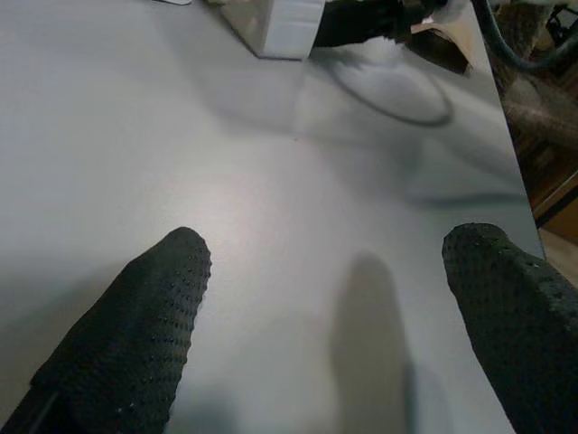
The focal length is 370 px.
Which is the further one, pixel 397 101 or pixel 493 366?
pixel 397 101

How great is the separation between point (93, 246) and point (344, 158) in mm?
104

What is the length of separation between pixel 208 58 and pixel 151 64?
0.092 ft

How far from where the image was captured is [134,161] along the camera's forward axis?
12.4 cm

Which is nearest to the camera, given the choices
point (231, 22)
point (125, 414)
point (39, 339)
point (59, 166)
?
point (125, 414)

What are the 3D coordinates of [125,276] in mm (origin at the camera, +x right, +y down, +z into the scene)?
(-32, 11, 70)

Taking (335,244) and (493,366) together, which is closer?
(493,366)

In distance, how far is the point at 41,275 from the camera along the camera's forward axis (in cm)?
9.2

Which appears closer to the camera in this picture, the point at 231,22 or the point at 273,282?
the point at 273,282

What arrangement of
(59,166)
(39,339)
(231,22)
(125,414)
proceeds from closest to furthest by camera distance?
(125,414) → (39,339) → (59,166) → (231,22)

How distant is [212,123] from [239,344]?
0.090 m

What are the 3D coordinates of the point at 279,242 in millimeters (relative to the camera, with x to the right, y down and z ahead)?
(-4, 8, 121)

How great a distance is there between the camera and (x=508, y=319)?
0.071 metres

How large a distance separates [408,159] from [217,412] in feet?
0.454

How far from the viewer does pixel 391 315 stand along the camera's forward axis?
0.114m

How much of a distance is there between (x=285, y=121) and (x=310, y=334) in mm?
97

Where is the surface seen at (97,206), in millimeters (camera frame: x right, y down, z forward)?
(-58, -3, 109)

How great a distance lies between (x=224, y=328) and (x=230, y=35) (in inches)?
6.13

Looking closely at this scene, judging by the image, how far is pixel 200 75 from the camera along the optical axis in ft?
0.539

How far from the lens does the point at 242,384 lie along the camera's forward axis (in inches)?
3.57

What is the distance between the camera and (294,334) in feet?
0.336

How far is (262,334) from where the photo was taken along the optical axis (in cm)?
10.0

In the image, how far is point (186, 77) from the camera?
0.525 ft
